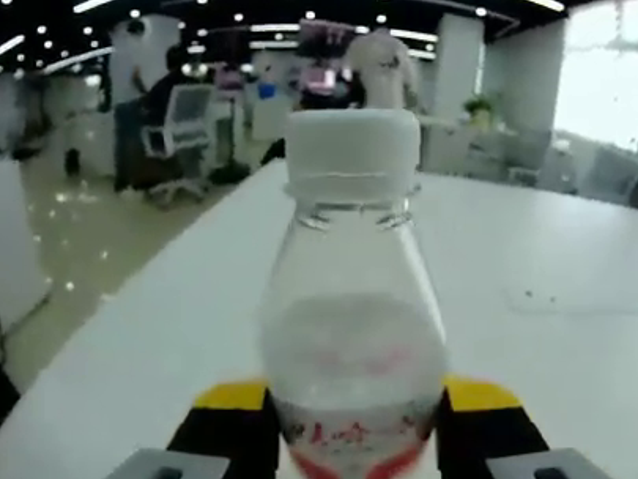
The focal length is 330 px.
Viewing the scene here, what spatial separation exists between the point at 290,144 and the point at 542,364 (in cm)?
29.8

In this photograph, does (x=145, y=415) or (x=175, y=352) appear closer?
(x=145, y=415)

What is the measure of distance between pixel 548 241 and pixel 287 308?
584 mm

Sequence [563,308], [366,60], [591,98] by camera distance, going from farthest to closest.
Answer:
[591,98] > [366,60] > [563,308]

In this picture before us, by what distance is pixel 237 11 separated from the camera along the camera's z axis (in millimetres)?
4661

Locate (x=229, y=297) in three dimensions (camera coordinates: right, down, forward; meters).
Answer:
(-0.094, 0.059, 0.335)

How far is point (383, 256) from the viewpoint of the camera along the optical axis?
7.5 centimetres

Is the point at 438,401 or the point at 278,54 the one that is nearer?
the point at 438,401

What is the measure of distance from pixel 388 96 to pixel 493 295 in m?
2.23

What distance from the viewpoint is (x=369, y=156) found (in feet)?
0.23

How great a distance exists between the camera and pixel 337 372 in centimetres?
7.9

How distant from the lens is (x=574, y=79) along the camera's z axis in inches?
113.49

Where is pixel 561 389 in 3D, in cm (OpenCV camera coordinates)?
(20.3, 13.1, 20.8)

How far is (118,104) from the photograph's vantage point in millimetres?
2571

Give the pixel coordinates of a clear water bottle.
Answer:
(352, 341)

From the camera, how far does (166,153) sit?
2337 mm

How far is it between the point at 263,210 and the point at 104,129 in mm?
4340

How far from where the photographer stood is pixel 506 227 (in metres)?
0.54
